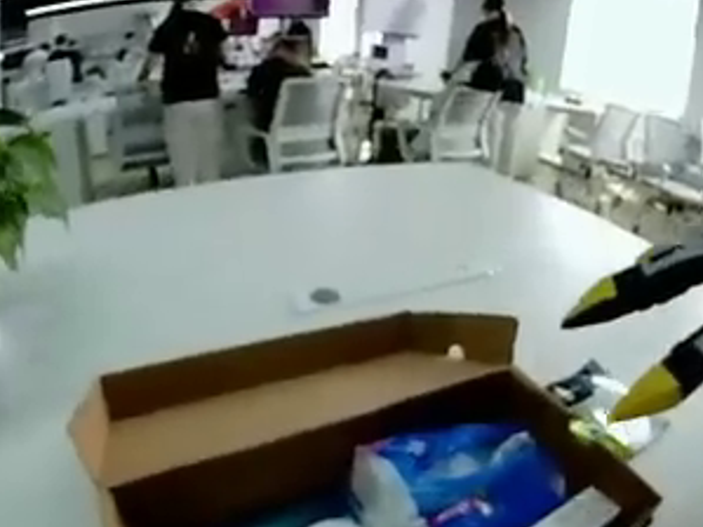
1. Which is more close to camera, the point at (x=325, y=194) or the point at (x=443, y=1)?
The point at (x=325, y=194).
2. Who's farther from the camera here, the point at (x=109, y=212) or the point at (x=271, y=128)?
The point at (x=271, y=128).
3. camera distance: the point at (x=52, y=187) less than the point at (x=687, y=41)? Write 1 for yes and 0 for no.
1
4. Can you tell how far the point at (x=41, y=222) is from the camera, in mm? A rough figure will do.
About 890 mm.
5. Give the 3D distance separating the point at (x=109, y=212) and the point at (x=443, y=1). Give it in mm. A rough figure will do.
About 6072 mm.
